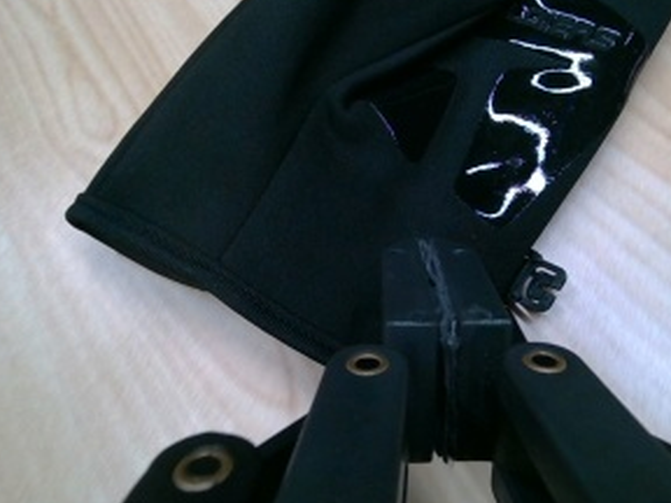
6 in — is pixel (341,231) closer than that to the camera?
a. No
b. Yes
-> b
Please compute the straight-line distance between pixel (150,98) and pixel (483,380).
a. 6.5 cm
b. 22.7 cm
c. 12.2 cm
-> c
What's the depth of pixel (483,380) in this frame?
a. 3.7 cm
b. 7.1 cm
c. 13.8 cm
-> b
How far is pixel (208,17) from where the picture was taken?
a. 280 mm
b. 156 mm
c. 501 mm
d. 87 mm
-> b
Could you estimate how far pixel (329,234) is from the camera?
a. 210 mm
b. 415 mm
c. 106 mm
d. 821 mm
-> c
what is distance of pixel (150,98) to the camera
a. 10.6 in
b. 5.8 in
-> b
